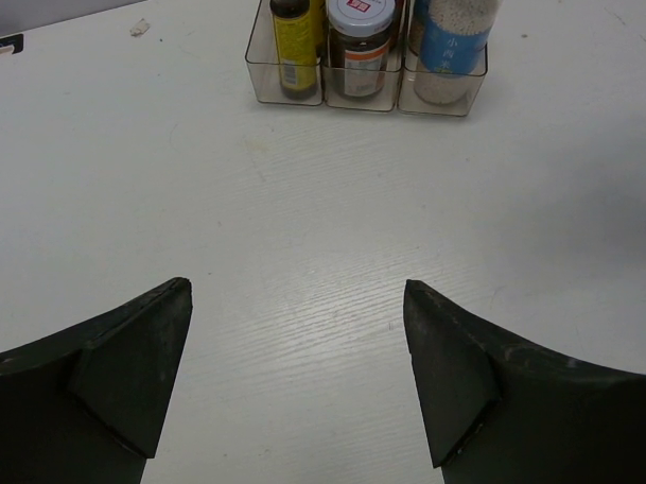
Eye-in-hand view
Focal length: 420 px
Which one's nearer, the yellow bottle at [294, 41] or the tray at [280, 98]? the yellow bottle
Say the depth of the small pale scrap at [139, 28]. 524mm
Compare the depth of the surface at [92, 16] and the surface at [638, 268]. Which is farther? the surface at [92, 16]
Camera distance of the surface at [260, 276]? 388mm
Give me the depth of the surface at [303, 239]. 401mm
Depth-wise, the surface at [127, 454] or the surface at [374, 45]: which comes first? the surface at [127, 454]
